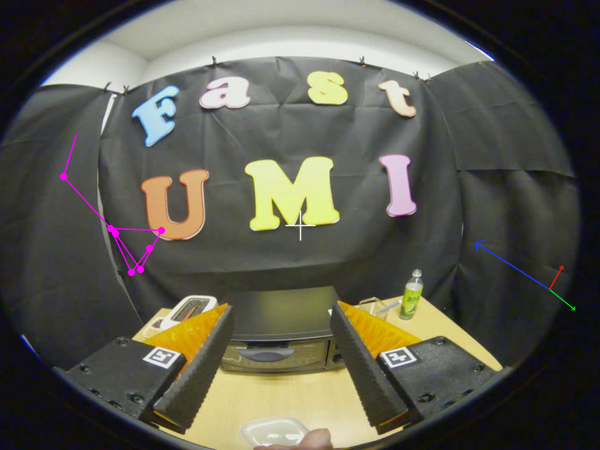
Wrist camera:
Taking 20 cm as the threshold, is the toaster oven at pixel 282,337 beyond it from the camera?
Yes

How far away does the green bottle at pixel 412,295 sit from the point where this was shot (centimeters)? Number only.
54.5

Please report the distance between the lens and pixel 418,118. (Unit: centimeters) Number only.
79.7

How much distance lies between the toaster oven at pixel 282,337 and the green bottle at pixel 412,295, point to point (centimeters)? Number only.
45.4

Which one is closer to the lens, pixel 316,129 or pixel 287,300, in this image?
pixel 287,300

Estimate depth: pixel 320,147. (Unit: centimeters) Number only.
80.9

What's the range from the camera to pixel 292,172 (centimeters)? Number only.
80.4

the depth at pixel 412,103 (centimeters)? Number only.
78.9

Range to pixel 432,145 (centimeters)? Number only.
83.3

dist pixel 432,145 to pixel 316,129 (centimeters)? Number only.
65.3

